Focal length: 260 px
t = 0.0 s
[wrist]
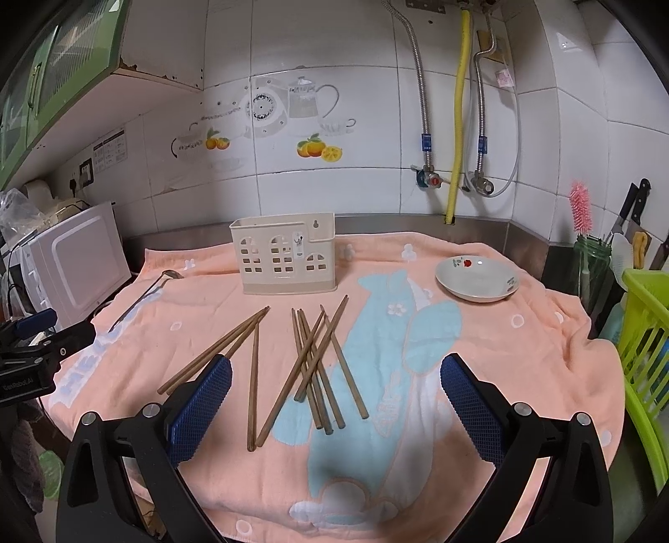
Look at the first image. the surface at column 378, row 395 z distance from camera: 28 cm
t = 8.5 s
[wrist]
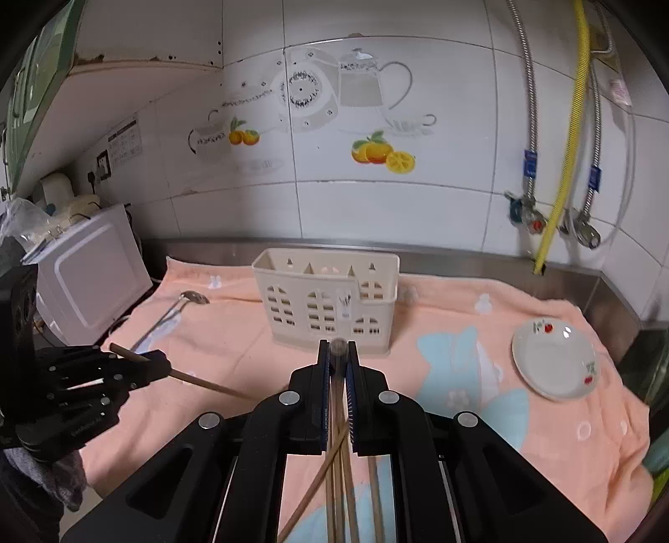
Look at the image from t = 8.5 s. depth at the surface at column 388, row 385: 34 cm
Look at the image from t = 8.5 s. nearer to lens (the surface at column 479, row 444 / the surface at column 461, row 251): The surface at column 479, row 444
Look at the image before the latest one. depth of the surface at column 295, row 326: 41 cm
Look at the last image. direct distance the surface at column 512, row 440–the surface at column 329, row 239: 44 cm
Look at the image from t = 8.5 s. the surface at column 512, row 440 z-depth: 23 cm
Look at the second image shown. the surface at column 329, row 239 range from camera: 47 cm
